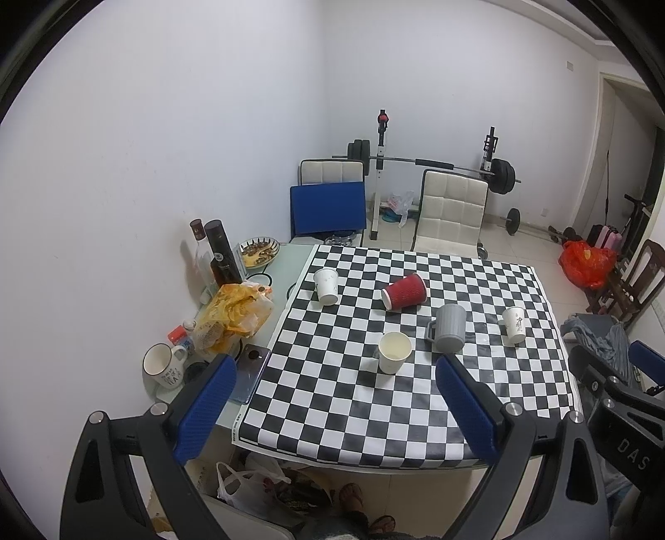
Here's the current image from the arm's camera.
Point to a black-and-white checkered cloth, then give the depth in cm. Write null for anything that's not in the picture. x=333, y=399, 55.0 centimeters
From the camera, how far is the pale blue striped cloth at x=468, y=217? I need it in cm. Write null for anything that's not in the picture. null
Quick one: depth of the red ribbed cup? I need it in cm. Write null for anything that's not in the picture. The depth is 70.5 centimeters.
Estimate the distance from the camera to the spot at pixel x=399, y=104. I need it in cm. Maybe 193.1 centimeters.
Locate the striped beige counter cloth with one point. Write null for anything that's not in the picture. null
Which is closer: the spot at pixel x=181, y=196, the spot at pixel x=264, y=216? The spot at pixel x=181, y=196.
